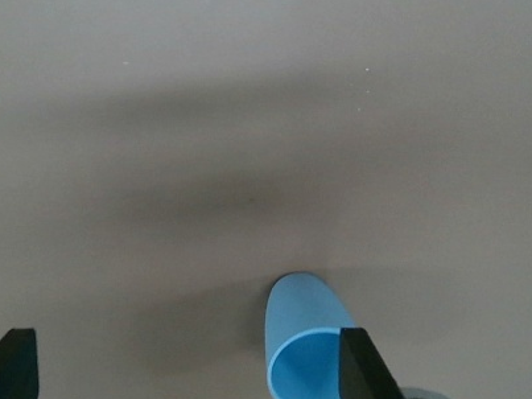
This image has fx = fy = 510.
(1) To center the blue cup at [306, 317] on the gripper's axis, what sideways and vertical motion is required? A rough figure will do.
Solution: Move the gripper 74 mm to the right and 86 mm down.
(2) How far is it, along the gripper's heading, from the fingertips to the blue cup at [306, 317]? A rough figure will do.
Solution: 213 mm.
